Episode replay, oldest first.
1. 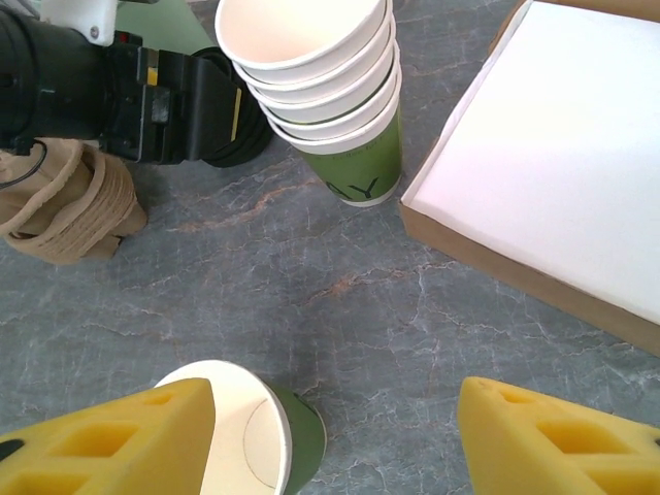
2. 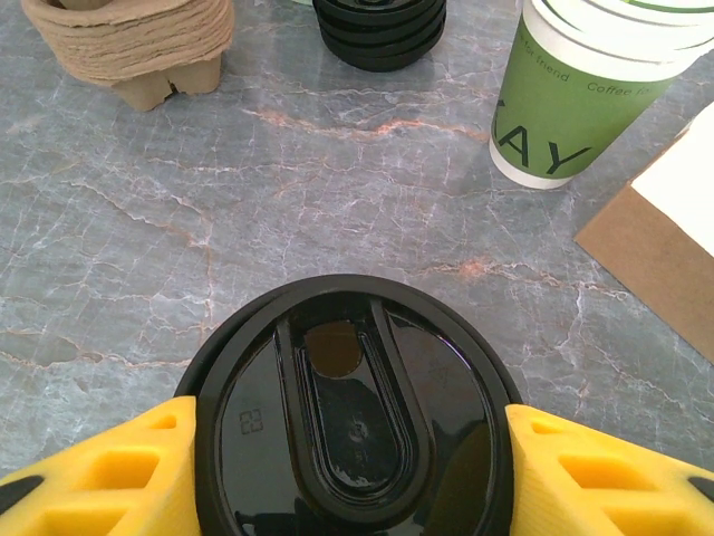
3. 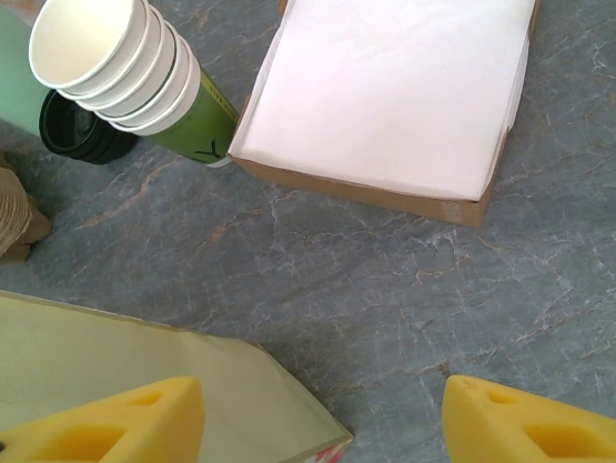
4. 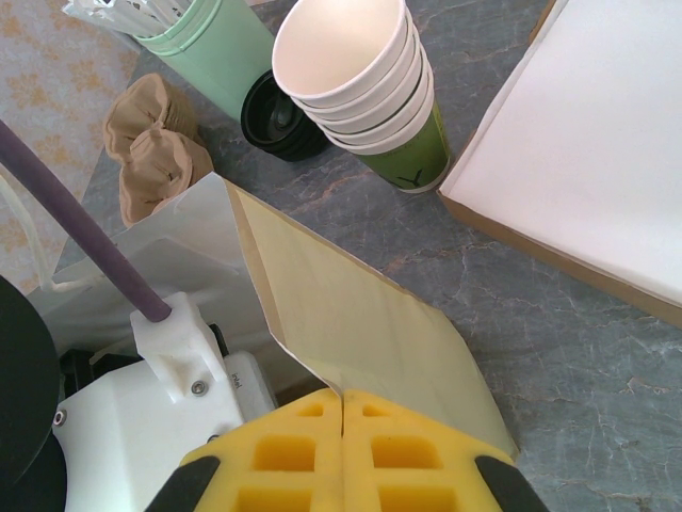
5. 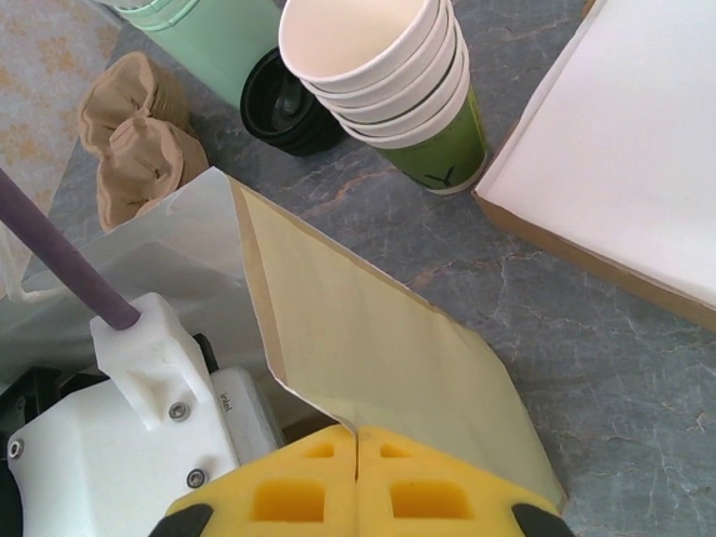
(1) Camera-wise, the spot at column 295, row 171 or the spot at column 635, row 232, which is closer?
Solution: the spot at column 635, row 232
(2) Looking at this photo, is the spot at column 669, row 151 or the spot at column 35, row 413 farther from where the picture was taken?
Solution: the spot at column 669, row 151
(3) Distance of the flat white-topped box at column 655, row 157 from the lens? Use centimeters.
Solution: 27.8 centimeters
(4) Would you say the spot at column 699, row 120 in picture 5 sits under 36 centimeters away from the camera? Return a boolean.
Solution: true
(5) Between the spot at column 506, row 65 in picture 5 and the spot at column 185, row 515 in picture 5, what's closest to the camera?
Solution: the spot at column 185, row 515 in picture 5
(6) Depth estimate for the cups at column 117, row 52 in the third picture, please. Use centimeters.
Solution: 27.5 centimeters
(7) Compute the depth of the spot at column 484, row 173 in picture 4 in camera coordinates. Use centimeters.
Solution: 31.2 centimeters
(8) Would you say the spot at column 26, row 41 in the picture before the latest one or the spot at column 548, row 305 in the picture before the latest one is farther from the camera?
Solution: the spot at column 26, row 41 in the picture before the latest one
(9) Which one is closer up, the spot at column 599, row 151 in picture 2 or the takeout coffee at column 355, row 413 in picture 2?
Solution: the takeout coffee at column 355, row 413 in picture 2
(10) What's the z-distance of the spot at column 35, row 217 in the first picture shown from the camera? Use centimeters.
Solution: 30.6 centimeters
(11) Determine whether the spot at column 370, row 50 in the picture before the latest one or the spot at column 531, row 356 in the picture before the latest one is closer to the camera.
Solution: the spot at column 370, row 50 in the picture before the latest one
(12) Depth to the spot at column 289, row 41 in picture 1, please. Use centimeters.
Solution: 21.1 centimeters
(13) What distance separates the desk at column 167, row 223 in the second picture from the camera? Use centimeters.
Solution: 25.8 centimeters
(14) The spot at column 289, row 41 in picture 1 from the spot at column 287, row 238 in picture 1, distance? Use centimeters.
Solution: 17.1 centimeters
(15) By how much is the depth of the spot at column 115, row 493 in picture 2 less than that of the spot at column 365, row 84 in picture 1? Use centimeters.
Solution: 14.7 centimeters
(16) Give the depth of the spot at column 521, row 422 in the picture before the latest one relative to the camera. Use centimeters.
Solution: 29.7 centimeters
